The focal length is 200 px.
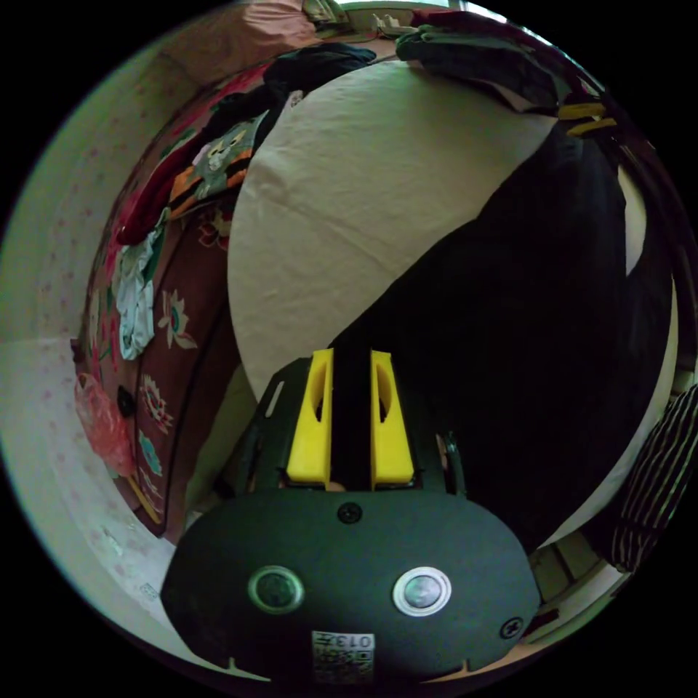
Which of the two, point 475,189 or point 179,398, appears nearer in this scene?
point 475,189

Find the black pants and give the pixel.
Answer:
(537, 327)

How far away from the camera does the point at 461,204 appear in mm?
159

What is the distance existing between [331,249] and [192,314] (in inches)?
12.15

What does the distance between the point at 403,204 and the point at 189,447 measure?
29.95 inches

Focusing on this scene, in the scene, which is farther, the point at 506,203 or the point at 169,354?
the point at 169,354

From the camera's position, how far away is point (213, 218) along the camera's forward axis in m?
0.285

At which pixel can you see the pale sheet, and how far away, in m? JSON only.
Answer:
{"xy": [363, 211], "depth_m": 0.181}

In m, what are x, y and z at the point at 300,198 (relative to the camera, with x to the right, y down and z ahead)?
(-0.059, -0.183, 0.194)

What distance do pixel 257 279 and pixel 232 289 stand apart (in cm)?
4.1

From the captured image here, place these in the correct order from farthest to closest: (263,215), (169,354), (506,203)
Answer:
1. (169,354)
2. (263,215)
3. (506,203)

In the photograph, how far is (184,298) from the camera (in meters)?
0.315

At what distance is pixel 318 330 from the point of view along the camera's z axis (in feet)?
0.666

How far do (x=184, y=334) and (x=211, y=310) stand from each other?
89 mm

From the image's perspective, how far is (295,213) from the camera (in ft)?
0.645

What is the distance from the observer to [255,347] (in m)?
0.221

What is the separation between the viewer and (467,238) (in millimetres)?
162

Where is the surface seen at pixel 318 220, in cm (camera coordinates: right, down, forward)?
(-3.5, -14.5, 19.2)

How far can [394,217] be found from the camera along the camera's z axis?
6.90 inches
